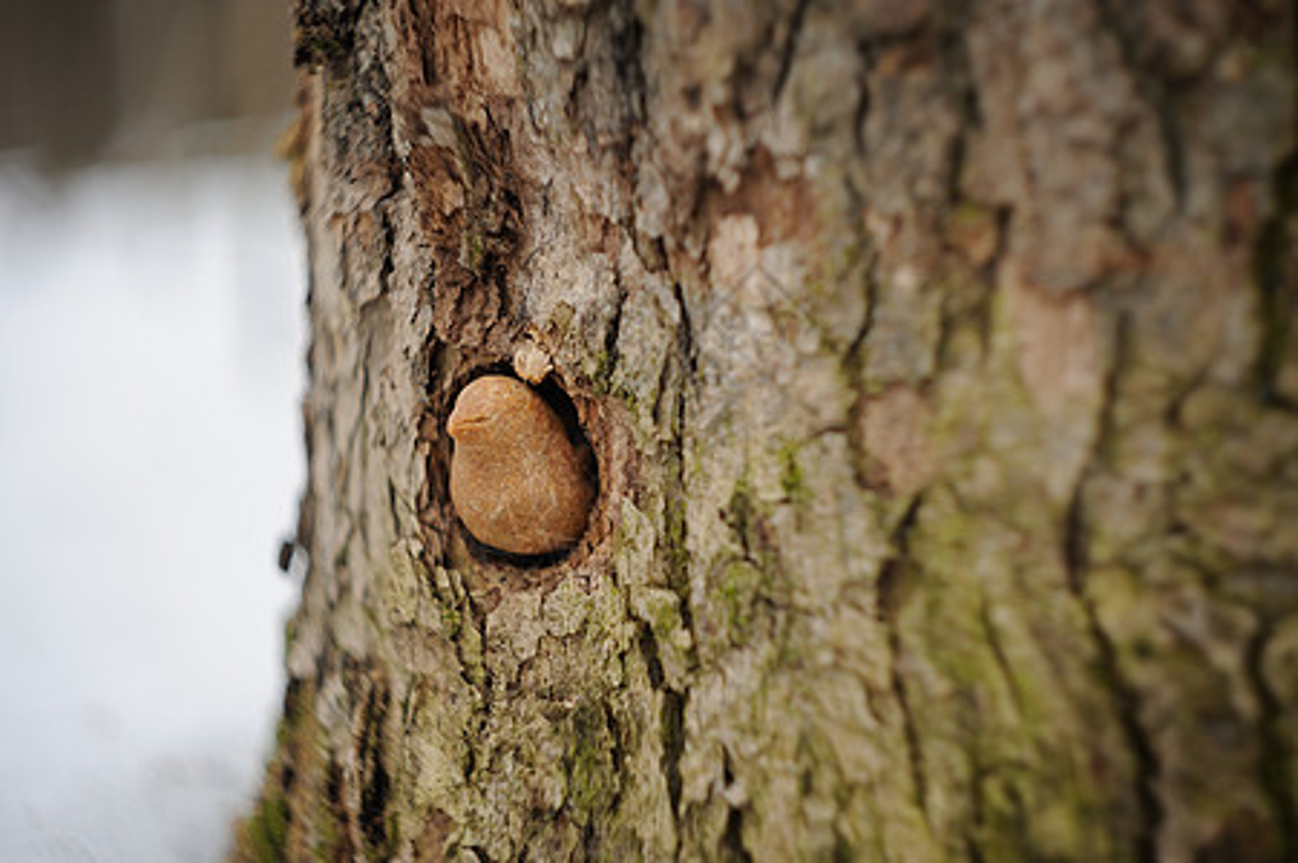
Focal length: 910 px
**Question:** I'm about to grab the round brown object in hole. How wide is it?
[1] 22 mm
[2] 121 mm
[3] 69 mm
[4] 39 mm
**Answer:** 4

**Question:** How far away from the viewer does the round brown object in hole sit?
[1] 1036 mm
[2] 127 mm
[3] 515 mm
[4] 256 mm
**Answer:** 4

